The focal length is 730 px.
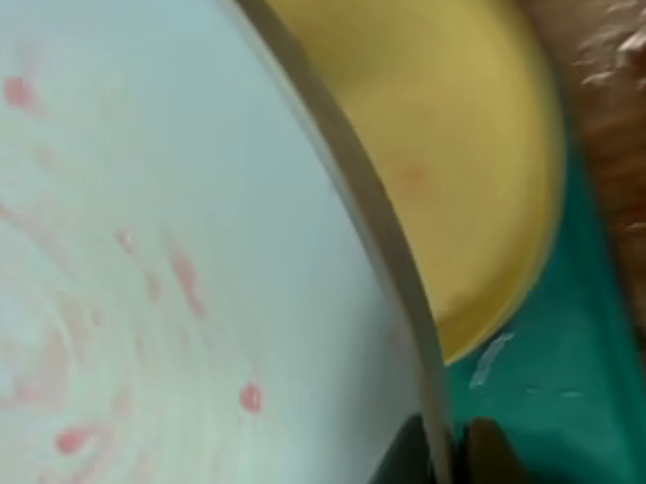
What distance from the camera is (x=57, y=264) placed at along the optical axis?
0.131 metres

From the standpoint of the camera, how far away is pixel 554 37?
25.2 centimetres

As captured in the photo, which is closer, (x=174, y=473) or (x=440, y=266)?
(x=174, y=473)

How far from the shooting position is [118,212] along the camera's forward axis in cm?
12.0

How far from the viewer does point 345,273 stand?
10.0cm

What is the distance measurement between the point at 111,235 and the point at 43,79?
0.084 ft

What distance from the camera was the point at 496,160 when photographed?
10.01 inches

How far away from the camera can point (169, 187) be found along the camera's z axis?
0.370ft

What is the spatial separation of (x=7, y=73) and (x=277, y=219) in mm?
51

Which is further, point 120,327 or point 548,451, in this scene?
point 548,451

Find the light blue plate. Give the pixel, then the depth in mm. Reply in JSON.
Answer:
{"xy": [30, 237], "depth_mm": 131}

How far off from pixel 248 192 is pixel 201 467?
0.164 feet

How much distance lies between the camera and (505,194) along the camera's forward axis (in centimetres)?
25.6

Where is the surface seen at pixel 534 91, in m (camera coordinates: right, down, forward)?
(0.074, -0.053, 0.245)

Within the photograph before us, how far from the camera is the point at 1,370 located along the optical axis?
14.6 cm

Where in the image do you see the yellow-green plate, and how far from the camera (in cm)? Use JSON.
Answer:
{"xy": [408, 79], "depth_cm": 26.1}

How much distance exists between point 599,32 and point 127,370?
0.653 ft

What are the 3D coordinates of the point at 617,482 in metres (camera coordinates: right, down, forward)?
(0.114, 0.094, 0.274)

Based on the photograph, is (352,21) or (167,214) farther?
(352,21)
